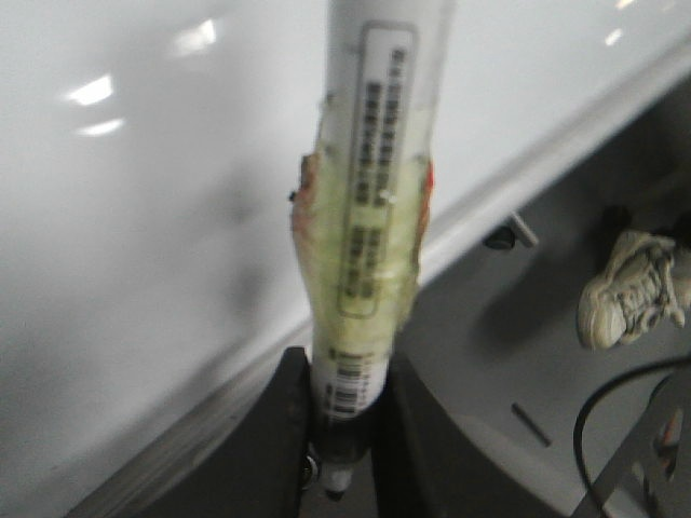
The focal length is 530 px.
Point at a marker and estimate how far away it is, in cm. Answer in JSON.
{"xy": [376, 205], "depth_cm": 7.0}
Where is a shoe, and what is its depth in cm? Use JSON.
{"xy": [637, 286], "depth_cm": 89.4}
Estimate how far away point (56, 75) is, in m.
0.106
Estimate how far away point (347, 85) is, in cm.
6.3
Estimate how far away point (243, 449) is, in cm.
7.4
